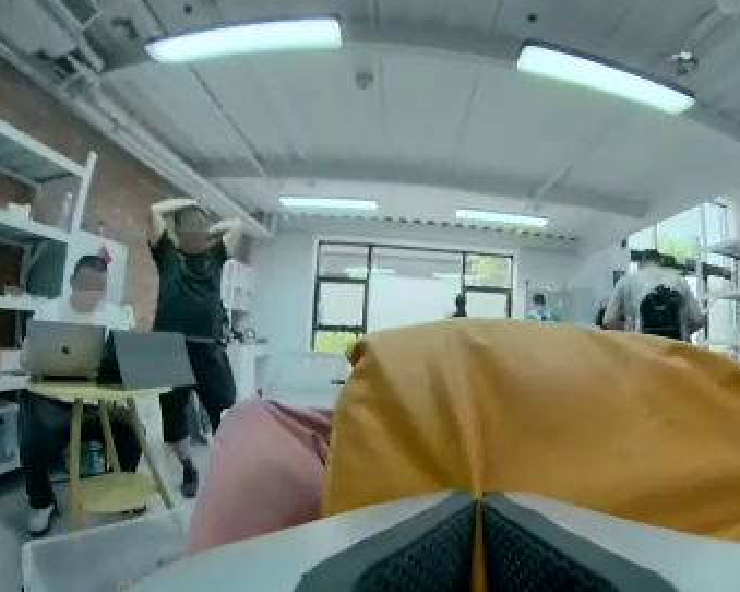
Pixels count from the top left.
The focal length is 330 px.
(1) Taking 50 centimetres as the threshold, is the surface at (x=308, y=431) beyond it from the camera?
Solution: nope
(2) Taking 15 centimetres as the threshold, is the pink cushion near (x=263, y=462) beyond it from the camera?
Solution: yep
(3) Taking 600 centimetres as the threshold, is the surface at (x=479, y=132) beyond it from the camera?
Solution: nope
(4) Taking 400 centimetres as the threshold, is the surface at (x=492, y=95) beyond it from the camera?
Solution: nope
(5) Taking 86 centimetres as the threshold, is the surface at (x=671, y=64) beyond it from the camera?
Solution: yep
